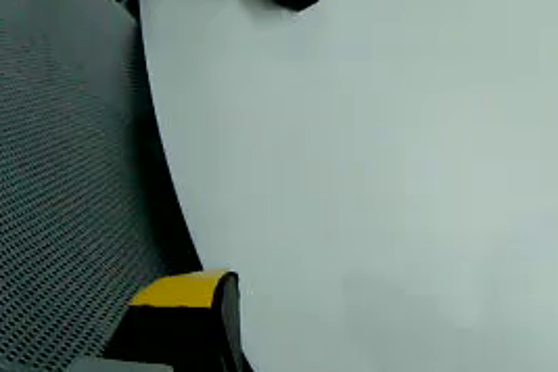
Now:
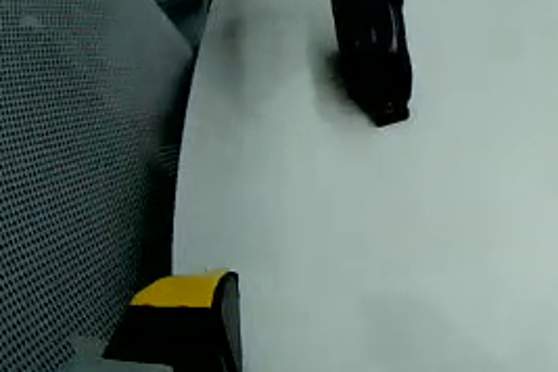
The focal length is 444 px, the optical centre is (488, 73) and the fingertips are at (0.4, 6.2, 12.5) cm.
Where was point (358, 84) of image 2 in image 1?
out of view
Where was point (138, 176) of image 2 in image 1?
[118, 132]
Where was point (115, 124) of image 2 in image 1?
[87, 96]
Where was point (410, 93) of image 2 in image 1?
out of view
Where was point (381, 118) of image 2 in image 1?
[298, 6]
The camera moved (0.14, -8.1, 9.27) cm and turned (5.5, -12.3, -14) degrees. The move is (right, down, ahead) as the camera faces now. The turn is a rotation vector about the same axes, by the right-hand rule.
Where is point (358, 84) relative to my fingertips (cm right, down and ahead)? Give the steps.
In image 1: out of view, so can't triangulate
Depth by eye ≈ 29.5 cm
Right of the camera ≈ -8.9 cm
Down from the camera ≈ 0.8 cm
Offset = (right, down, depth) − fingertips = (-8.9, 0.8, 29.5) − (0.4, 6.2, 12.5) = (-9.3, -5.4, 17.0) cm
Would closing now pinch that exact spot? no
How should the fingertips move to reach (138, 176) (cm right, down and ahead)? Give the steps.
In image 1: (118, 132)
Lens distortion: too large to triangulate
Depth by eye ≈ 22.2 cm
Right of the camera ≈ -23.3 cm
Down from the camera ≈ 6.9 cm
Offset = (right, down, depth) − fingertips = (-23.3, 6.9, 22.2) − (0.4, 6.2, 12.5) = (-23.7, 0.7, 9.7) cm
Would closing now pinch that exact spot? no
